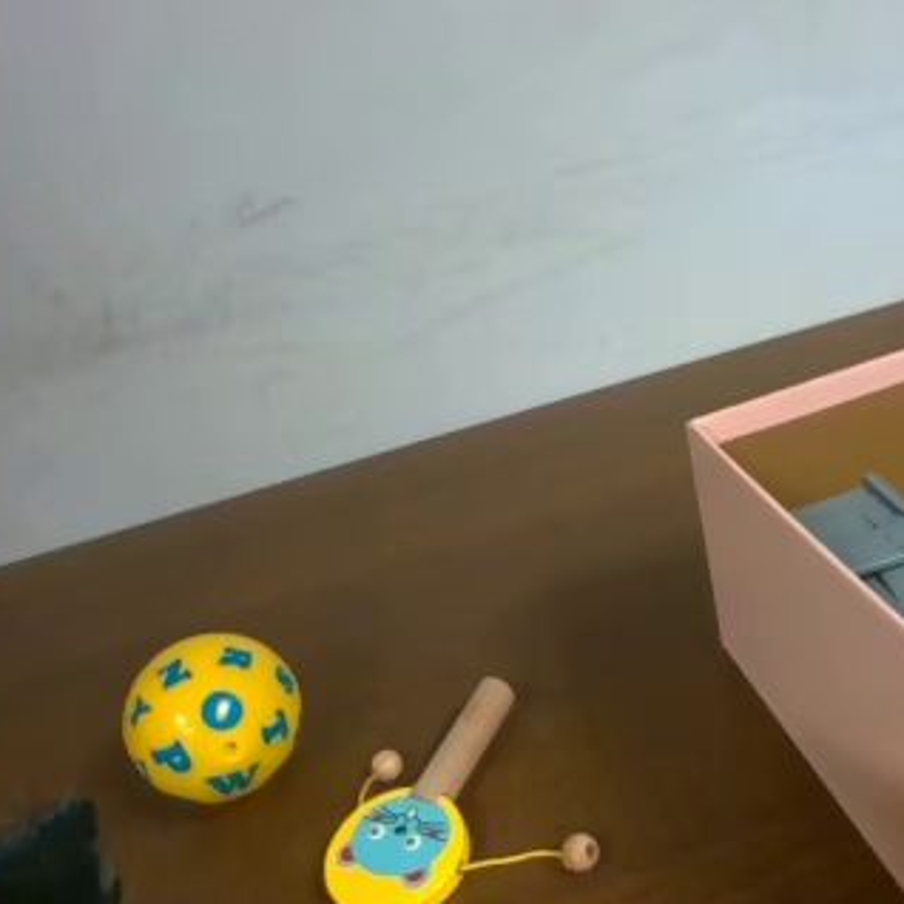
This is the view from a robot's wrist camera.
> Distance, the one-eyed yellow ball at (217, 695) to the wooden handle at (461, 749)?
about 0.090 m
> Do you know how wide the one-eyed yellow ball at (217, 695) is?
about 0.061 m
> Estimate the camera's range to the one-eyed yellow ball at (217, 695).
about 0.331 m
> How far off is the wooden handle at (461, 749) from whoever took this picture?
about 0.342 m
